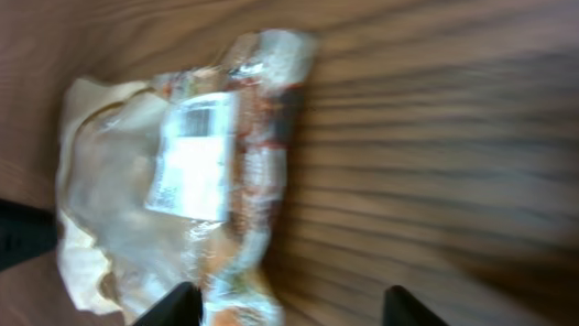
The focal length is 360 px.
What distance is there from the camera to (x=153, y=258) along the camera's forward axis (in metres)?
0.157

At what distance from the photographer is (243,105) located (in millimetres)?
133

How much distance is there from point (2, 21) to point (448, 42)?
44.6cm

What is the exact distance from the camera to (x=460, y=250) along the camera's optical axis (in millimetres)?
104

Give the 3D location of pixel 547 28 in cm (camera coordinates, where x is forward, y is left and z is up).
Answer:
(9.0, -6.6, 3.5)

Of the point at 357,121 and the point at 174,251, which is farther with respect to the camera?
the point at 174,251

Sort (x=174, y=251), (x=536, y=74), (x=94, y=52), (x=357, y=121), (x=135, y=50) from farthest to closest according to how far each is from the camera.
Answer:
1. (x=94, y=52)
2. (x=135, y=50)
3. (x=174, y=251)
4. (x=357, y=121)
5. (x=536, y=74)

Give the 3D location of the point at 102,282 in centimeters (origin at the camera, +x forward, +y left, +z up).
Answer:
(20.3, 10.6, -6.8)

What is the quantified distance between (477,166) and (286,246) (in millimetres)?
79

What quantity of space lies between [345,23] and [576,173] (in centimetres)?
8.4

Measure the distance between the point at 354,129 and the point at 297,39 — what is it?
0.043 m

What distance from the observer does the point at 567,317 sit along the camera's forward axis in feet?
0.288

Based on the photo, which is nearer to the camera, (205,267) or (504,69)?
(504,69)

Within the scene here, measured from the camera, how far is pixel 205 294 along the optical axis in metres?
0.138

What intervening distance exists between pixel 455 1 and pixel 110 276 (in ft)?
0.670

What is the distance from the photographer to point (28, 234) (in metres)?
0.197

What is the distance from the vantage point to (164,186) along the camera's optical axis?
149mm

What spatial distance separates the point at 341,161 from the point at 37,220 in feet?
0.597

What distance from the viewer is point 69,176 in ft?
0.661

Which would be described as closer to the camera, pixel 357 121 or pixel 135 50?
pixel 357 121

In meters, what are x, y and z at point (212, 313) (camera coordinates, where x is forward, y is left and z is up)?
(0.137, 0.029, -0.058)

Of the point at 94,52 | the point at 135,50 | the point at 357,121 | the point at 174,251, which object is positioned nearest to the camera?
the point at 357,121

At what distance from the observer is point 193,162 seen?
0.464 feet
